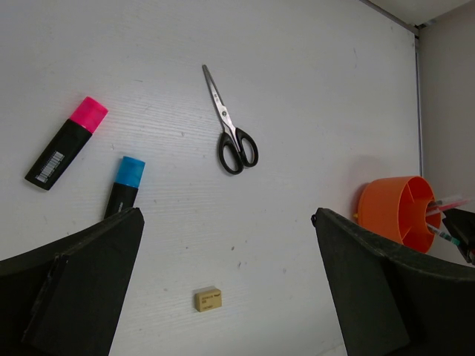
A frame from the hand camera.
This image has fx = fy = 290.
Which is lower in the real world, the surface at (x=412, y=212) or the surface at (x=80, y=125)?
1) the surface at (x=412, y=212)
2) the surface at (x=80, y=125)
2)
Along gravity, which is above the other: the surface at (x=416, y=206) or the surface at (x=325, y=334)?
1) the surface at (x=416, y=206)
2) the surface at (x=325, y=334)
1)
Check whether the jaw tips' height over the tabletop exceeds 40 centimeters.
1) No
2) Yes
1)
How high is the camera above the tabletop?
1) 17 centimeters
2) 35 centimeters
2)
